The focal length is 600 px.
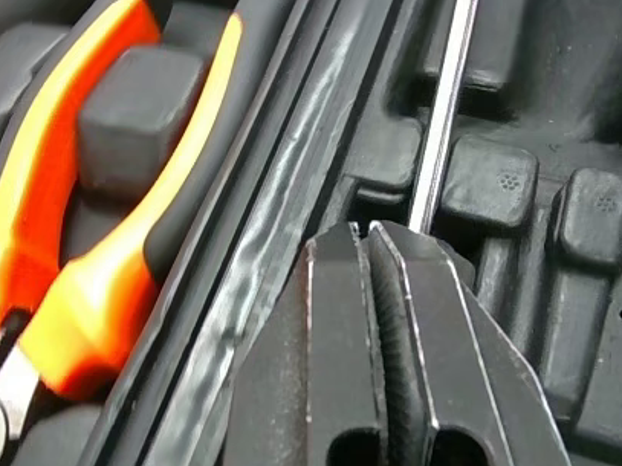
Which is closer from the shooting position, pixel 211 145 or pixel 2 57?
pixel 211 145

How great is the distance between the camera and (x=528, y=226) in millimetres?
113

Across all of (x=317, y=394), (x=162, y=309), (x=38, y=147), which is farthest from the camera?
(x=38, y=147)

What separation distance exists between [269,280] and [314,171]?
0.02 m

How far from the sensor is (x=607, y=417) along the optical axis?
101 millimetres

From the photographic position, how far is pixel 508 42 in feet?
0.44

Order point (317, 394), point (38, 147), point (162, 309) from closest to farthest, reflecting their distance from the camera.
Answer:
point (317, 394) → point (162, 309) → point (38, 147)

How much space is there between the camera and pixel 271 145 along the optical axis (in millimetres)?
115

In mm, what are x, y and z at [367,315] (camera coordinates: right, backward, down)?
(7, -69, 10)

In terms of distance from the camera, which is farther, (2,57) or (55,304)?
(2,57)

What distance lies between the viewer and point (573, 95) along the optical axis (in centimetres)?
14.2

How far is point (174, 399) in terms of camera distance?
9.7 cm

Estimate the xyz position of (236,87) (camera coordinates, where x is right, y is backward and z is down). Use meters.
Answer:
(-0.015, -0.125, -0.030)

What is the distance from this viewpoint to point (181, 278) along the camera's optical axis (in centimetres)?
10.3

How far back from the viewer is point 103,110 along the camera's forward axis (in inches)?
5.12

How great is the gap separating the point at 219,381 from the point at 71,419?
2.7cm

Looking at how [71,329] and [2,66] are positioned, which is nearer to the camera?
[71,329]

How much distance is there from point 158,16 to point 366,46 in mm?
58

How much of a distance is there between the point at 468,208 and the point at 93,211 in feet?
0.26

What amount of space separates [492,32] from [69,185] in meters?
0.10

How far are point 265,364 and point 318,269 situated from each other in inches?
0.66

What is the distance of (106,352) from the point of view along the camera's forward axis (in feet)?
0.34

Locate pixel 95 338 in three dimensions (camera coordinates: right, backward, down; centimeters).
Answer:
(-3.7, -10.4, 1.8)
